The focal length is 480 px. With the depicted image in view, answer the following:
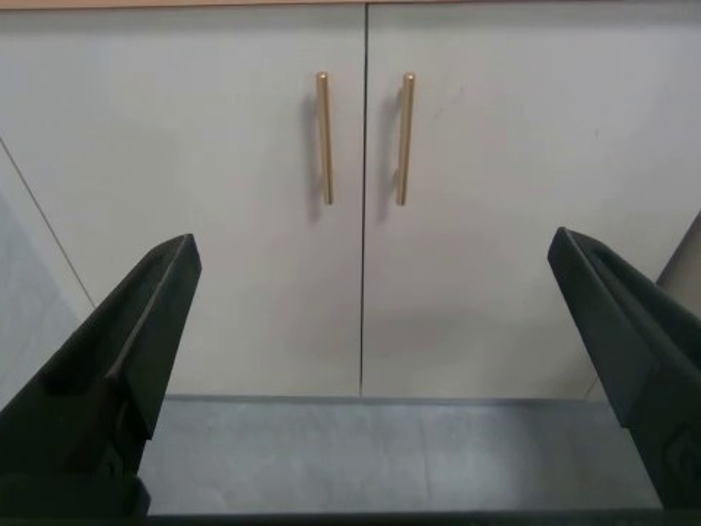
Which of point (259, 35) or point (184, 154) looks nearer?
point (259, 35)

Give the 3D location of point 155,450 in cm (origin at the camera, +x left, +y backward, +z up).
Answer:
(36.1, -85.9, -34.6)

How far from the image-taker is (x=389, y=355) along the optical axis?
0.76m

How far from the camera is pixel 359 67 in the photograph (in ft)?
1.43

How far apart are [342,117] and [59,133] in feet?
0.98

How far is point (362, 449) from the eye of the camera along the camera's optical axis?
0.87m

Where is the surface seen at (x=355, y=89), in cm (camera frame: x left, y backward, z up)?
(-0.4, -45.2, 16.4)

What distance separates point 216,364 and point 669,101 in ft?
2.27

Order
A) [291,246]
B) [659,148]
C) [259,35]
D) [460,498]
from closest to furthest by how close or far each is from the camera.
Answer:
1. [259,35]
2. [659,148]
3. [291,246]
4. [460,498]

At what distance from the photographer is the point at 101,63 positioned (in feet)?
1.43

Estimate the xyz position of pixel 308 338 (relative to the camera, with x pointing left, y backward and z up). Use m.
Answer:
(0.065, -0.724, -0.115)

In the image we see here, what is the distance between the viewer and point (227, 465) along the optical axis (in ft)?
2.77

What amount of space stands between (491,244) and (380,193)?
16.0 centimetres

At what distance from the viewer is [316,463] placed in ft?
2.79

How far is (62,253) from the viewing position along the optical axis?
0.61 m

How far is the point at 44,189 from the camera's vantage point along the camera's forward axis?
0.54 metres

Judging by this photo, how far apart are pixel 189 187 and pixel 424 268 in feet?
1.00

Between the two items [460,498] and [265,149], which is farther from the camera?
[460,498]

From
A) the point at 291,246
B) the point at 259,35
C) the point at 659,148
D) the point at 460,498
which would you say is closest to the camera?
the point at 259,35

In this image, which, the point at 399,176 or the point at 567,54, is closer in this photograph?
the point at 567,54

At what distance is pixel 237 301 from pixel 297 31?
1.240ft

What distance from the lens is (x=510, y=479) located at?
83.5 centimetres

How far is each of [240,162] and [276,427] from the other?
0.57 m
